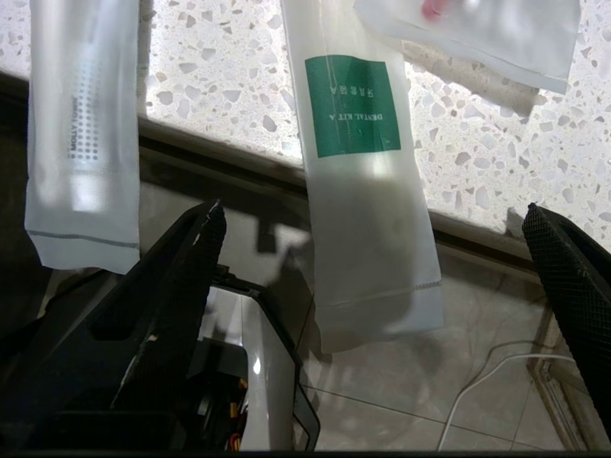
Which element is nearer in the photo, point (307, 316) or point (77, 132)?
point (77, 132)

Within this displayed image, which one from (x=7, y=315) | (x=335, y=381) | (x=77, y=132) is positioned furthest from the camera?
(x=335, y=381)

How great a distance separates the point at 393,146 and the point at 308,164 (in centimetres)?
2.8

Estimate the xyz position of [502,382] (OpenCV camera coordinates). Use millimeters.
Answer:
(500, 392, 997)

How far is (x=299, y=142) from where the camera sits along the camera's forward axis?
0.135 metres

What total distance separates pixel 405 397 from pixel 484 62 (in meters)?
0.988

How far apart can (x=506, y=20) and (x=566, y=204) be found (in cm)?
6.6

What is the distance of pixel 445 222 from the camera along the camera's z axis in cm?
13.8

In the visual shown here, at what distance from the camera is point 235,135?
5.30 inches

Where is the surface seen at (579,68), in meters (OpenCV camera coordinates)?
(0.095, -0.056, 0.134)

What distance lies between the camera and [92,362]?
0.067 metres

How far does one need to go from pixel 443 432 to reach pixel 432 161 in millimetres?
1038

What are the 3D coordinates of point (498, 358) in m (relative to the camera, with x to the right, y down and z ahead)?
(0.490, 0.331, 1.001)

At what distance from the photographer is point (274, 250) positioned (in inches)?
38.60

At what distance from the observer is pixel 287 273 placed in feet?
3.201

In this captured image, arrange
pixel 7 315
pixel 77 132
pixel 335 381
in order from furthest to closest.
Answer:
pixel 335 381
pixel 7 315
pixel 77 132

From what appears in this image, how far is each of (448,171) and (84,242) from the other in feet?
0.381

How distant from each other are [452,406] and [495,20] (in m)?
1.039

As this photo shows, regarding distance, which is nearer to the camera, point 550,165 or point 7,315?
point 550,165

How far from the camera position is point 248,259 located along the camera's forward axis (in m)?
0.979

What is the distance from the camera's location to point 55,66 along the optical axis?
0.122 meters

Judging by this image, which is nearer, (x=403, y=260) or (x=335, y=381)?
(x=403, y=260)

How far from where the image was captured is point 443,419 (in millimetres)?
981
